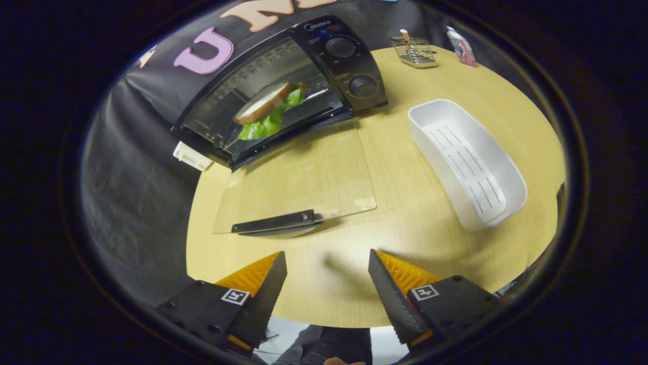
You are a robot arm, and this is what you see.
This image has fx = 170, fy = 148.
Which is at less depth: the dark handle located at (275, 222) or the tabletop located at (430, 212)?
The tabletop.
i need the depth for the spot at pixel (378, 178)
18.6 cm.
How far off is the tabletop located at (430, 212) from the dark handle located at (275, 222)?
16.9 cm.
What's the depth to the spot at pixel (202, 103)?
17.4 cm.
